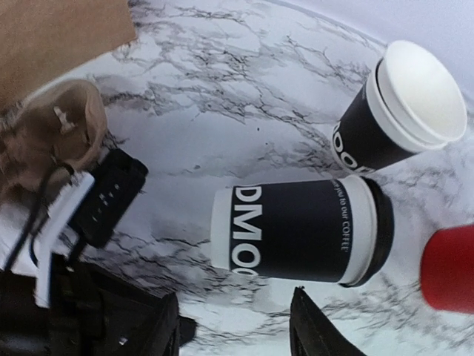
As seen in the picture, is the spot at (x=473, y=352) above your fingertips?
No.
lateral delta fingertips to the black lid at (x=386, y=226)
Looks like 10.2 cm to the right.
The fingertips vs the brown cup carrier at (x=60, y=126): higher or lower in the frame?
In the frame, the fingertips appear lower than the brown cup carrier at (x=60, y=126).
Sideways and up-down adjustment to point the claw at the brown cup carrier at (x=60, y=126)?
Move 18.5 cm to the left and 3.4 cm up.
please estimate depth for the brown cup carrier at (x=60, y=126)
Approximately 23.2 cm.
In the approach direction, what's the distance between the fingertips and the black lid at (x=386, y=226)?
5.4 cm.
